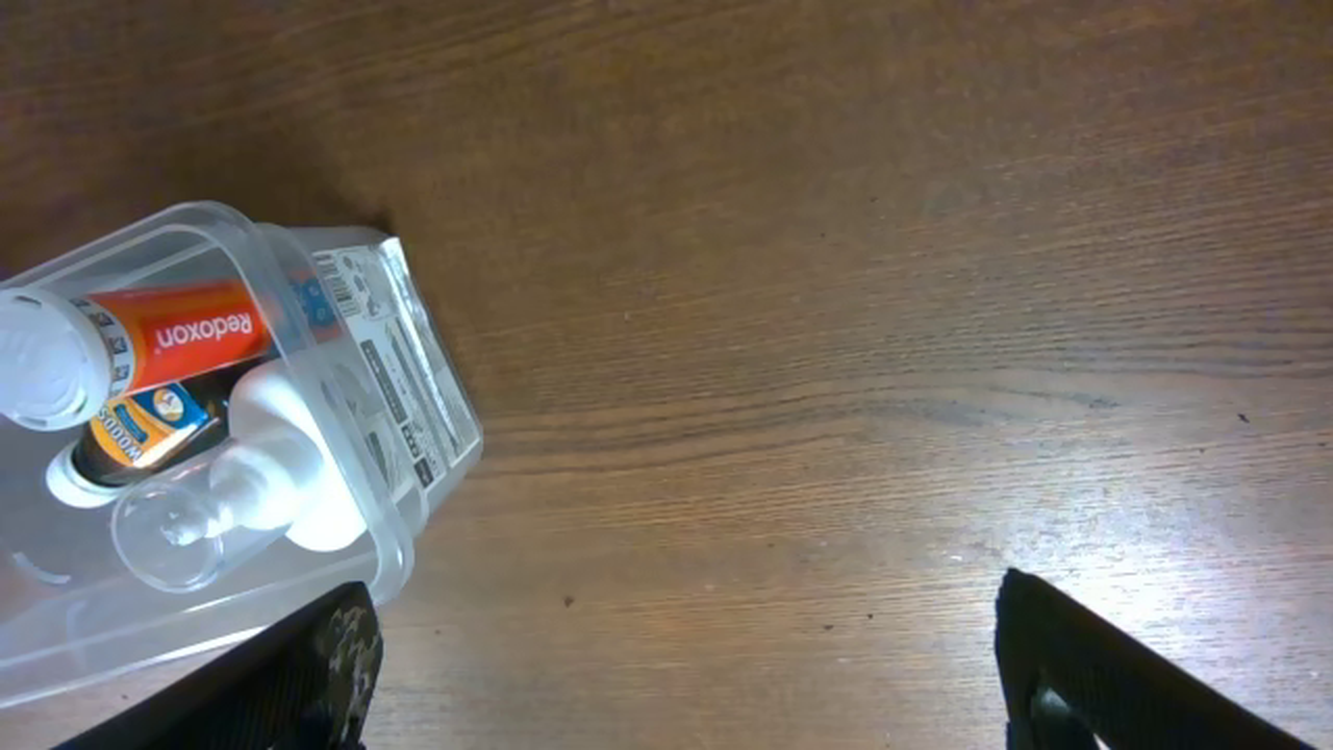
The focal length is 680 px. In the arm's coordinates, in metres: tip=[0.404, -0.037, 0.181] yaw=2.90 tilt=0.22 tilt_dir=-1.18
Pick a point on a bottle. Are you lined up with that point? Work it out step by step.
Bottle: at (159, 426)
Going straight down, the gripper lands at: (725, 343)
Offset right in the image ≈ -0.232 m
Offset up in the image ≈ -0.033 m
Image right, in the arm's axes = (cos(yaw), sin(yaw)) = (cos(2.90), sin(2.90)) = (-0.971, 0.239)
Image up, in the arm's axes = (-sin(yaw), cos(yaw)) = (-0.239, -0.971)
Move = offset right * image right + offset up * image up = -0.232 * (-0.971, 0.239) + (-0.033) * (-0.239, -0.971) = (0.233, -0.023) m
Target = tip + move = (0.404, -0.037) + (0.233, -0.023) = (0.637, -0.060) m
Distance to move = sqrt(0.233^2 + (-0.023)^2) = 0.234 m
Lined up (within 0.02 m)? 0.234 >= 0.02, so no
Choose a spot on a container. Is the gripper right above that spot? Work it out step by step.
Container: at (94, 623)
Going straight down, the gripper lands at: (725, 343)
Offset right in the image ≈ -0.342 m
Offset up in the image ≈ -0.169 m
Image right, in the arm's axes = (cos(yaw), sin(yaw)) = (cos(2.90), sin(2.90)) = (-0.971, 0.239)
Image up, in the arm's axes = (-sin(yaw), cos(yaw)) = (-0.239, -0.971)
Move = offset right * image right + offset up * image up = -0.342 * (-0.971, 0.239) + (-0.169) * (-0.239, -0.971) = (0.372, 0.082) m
Target = tip + move = (0.404, -0.037) + (0.372, 0.082) = (0.776, 0.045) m
Distance to move = sqrt(0.372^2 + 0.082^2) = 0.381 m
Lined up (within 0.02 m)? 0.381 >= 0.02, so no
